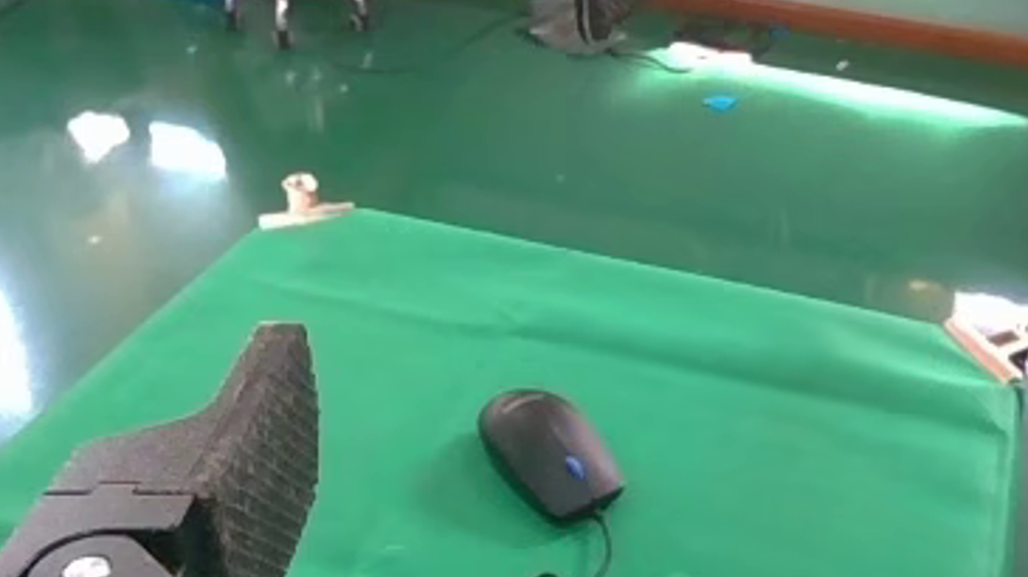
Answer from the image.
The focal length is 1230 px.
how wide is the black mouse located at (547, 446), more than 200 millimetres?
no
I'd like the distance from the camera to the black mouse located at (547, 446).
743 millimetres
